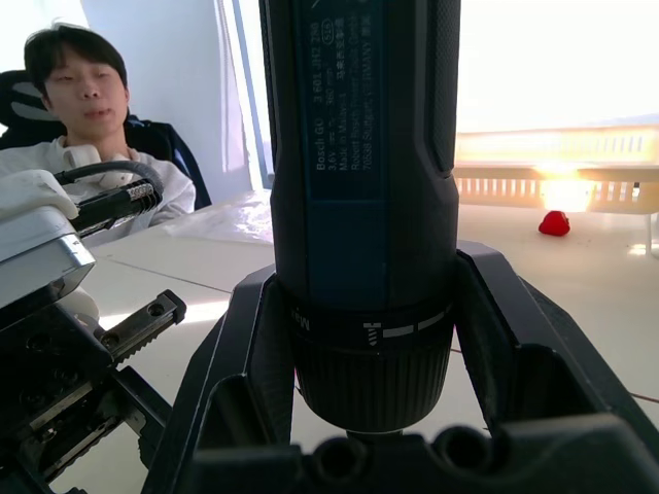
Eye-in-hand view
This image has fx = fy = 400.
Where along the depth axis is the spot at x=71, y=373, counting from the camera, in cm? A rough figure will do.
13 centimetres.
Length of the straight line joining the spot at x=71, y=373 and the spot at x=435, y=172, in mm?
130 millimetres.
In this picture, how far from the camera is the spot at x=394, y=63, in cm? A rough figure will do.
6 centimetres.
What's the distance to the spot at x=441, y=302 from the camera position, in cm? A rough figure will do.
8 centimetres.
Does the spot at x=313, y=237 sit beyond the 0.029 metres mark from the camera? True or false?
True.
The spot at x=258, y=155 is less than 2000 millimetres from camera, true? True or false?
True.
